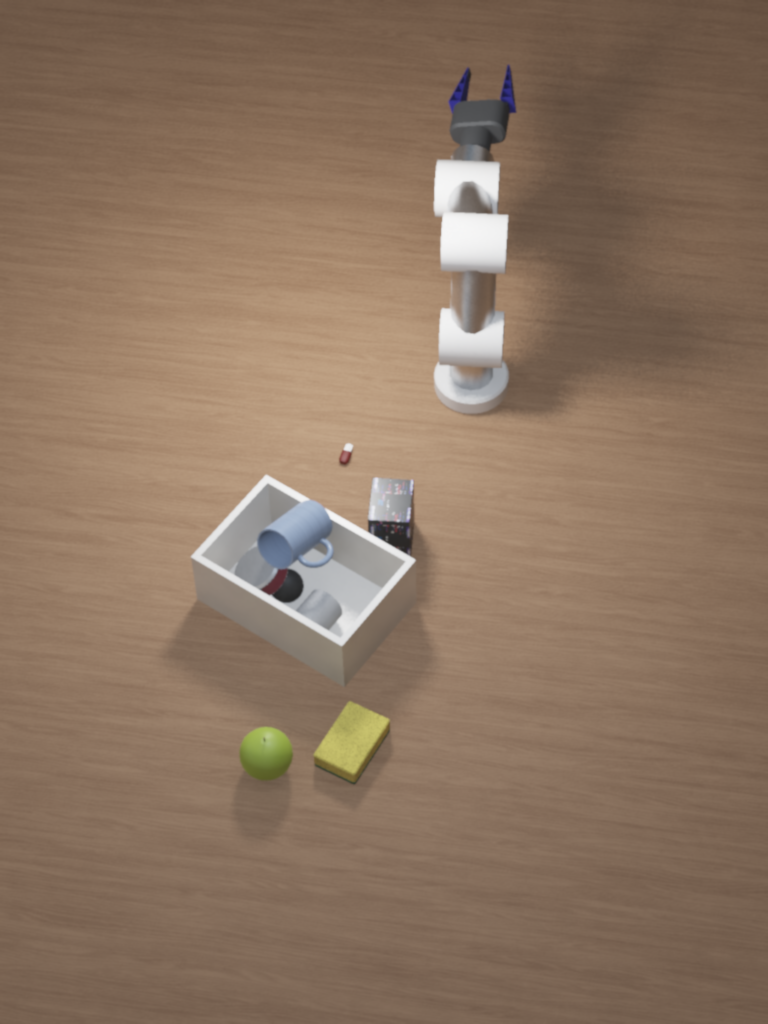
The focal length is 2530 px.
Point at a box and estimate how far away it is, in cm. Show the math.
Location: (392, 512)
Endpoints: (388, 544), (395, 479)
Span in the image = sqrt((395 - 388)**2 + (544 - 479)**2) = 65 px
Physical span ~ 10.6 cm
Depth = focal length * physical span / span in the image = 2530 * 10.6 / 65 = 412.6 cm
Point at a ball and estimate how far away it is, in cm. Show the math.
Location: (290, 588)
Endpoints: (282, 602), (299, 574)
Span in the image = sqrt((299 - 282)**2 + (602 - 574)**2) = 33 px
Physical span ~ 5.4 cm
Depth = focal length * physical span / span in the image = 2530 * 5.4 / 33 = 414.0 cm
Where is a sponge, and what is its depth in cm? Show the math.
Location: (352, 742)
Endpoints: (331, 773), (371, 712)
Span in the image = sqrt((371 - 331)**2 + (773 - 712)**2) = 73 px
Physical span ~ 11.8 cm
Depth = focal length * physical span / span in the image = 2530 * 11.8 / 73 = 409.0 cm
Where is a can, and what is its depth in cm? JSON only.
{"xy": [259, 572], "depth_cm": 409.2}
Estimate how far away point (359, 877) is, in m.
3.852
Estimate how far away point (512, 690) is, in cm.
404.4
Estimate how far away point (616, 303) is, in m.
4.521
